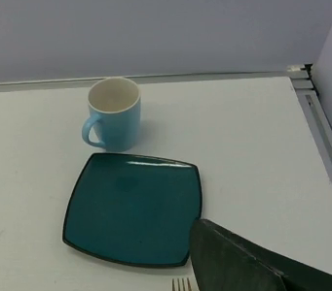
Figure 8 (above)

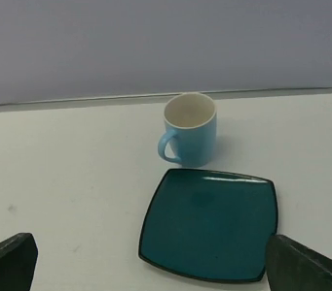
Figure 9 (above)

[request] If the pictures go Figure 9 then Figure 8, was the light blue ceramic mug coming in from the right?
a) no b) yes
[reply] b)
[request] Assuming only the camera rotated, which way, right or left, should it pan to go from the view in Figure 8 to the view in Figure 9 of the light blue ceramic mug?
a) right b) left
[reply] b)
